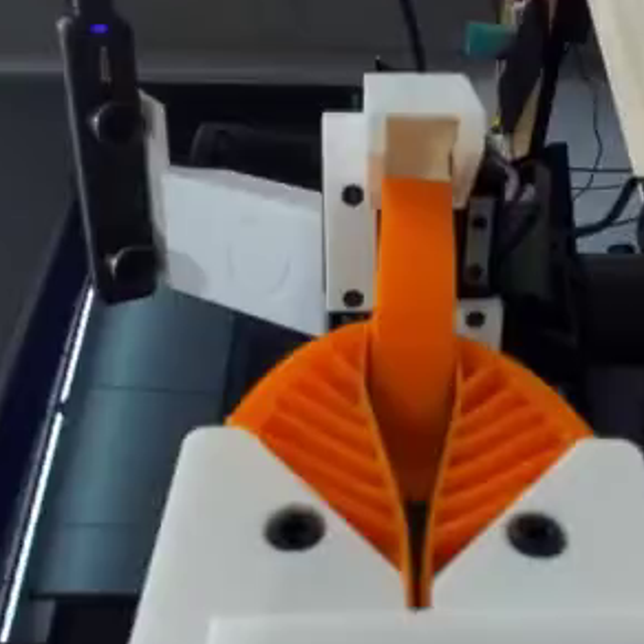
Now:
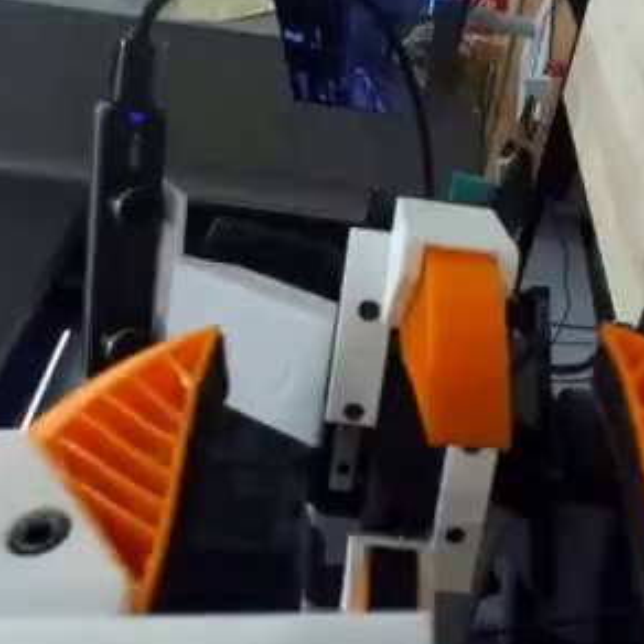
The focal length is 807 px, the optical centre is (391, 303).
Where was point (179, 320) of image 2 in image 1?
[176, 231]
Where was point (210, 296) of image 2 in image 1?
[202, 203]
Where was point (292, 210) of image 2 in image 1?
[309, 81]
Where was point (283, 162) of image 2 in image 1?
[294, 31]
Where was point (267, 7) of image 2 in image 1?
out of view
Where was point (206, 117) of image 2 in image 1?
out of view
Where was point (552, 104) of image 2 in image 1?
out of view
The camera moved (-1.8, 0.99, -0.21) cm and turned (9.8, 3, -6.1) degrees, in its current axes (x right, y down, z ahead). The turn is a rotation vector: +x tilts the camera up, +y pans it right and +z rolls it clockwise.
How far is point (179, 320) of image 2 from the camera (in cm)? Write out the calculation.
In image 1: (176, 231)
Lens distortion: small
Without the rotation = (176, 231) rotated by (-9.8, -3, 6.1) degrees = (132, 344)
Parallax in x = 132 - 179 = -47 px
Pixels from centre = 132 - 391 = -259 px
Depth = (focal length · move right - pixels from centre · move ahead) / parallax = (807 · (-1.8) - (-259) · (-0.21)) / (-47) = (-1452.6 - 54.39) / (-47) = -1506.99 / (-47) = 32.1 cm
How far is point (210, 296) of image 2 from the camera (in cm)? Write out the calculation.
In image 1: (202, 203)
Lens distortion: small
Without the rotation = (202, 203) rotated by (-9.8, -3, 6.1) degrees = (163, 319)
Parallax in x = 163 - 210 = -47 px
Pixels from centre = 163 - 391 = -228 px
Depth = (focal length · move right - pixels from centre · move ahead) / parallax = (807 · (-1.8) - (-228) · (-0.21)) / (-47) = (-1452.6 - 47.88) / (-47) = -1500.48 / (-47) = 31.9 cm
